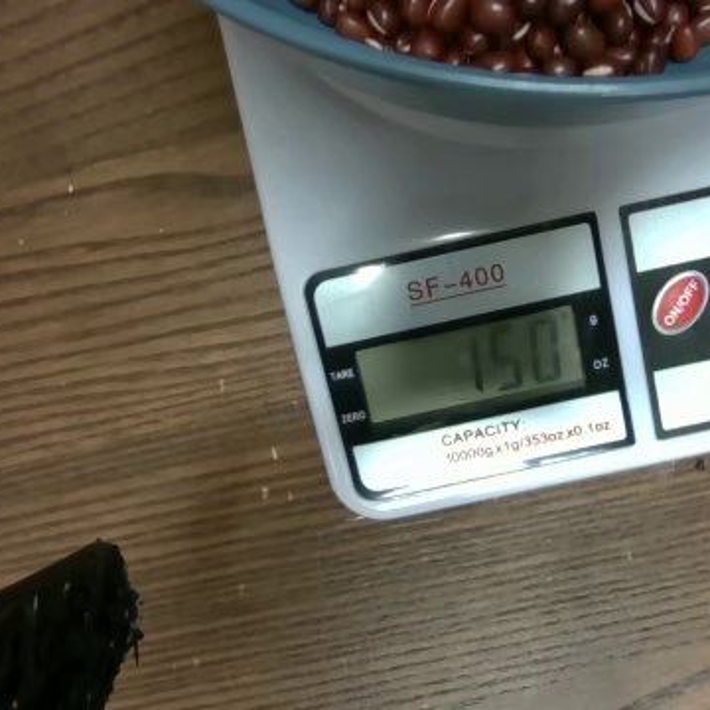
The white scale at column 622, row 294 sits 8.3 centimetres from the gripper's fingertips.
